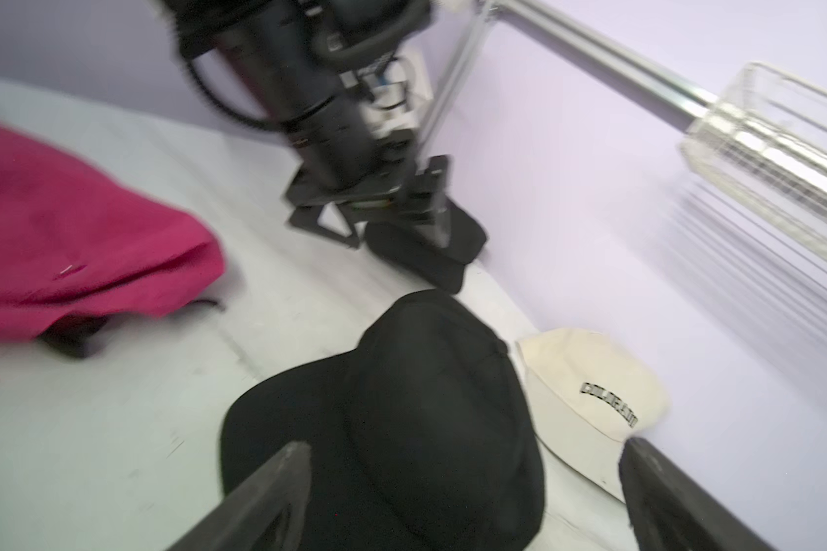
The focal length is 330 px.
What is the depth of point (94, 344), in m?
0.224
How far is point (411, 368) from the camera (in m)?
0.241
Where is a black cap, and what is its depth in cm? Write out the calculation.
Pixel: (408, 412)
Opposite edges: (220, 453), (530, 421)
Apparent size = sqrt((530 - 220)**2 + (453 - 421)**2) = 312 px
True size ~ 20.8 cm
Distance from the camera = focal length * true size / apparent size = 330 * 20.8 / 312 = 22.0 cm
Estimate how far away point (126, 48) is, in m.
0.415
